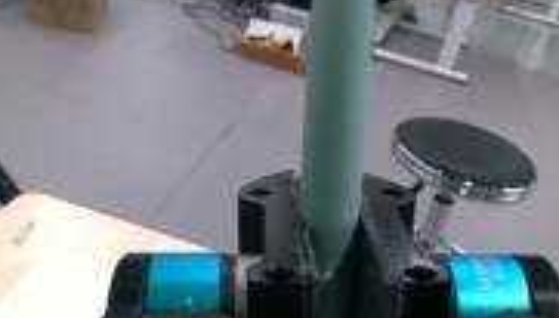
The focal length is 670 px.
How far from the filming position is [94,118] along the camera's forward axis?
7.427 feet

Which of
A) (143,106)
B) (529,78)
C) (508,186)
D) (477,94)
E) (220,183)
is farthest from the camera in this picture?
(529,78)

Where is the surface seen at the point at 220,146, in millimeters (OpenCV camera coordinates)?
(-200, -40, 2271)

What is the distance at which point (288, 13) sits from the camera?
133.30 inches

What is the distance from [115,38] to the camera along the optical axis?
2.943m

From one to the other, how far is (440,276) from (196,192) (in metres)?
1.926

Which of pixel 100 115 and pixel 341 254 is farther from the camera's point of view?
pixel 100 115

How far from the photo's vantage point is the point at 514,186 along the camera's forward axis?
1.405 m

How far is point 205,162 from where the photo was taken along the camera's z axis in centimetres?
215.5

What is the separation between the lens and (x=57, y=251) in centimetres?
64.2

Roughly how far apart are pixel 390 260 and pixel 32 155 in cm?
203.8

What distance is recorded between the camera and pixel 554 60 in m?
4.232

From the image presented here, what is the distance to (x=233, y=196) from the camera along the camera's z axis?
2018mm

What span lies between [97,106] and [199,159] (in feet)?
1.509

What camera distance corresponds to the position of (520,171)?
58.17 inches

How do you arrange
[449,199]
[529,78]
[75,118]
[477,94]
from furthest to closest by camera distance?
[529,78] → [477,94] → [75,118] → [449,199]

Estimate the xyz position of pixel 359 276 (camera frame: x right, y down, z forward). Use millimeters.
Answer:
(11, 16, 93)

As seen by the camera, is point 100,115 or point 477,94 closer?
point 100,115

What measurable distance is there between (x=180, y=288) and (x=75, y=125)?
2.215 m

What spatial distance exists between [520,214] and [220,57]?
1427 mm

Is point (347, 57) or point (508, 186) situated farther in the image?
point (508, 186)

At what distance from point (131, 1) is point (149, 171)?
1.665 meters

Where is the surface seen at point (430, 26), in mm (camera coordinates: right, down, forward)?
(904, -793, 4111)
